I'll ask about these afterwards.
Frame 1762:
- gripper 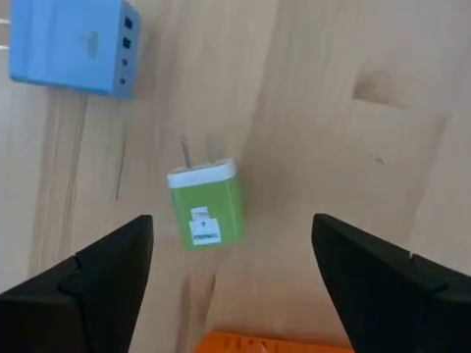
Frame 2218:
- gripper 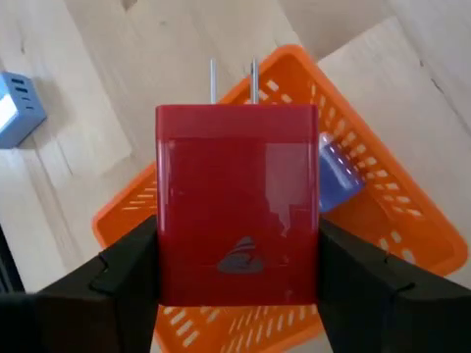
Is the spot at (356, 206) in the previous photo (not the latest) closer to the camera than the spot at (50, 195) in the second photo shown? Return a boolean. True
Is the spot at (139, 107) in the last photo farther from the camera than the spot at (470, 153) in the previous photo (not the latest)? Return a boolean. True
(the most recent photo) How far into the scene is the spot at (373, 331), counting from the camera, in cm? About 6.9cm
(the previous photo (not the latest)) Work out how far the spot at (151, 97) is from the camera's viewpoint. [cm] About 17.1cm
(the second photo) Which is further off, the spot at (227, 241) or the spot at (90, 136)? The spot at (90, 136)
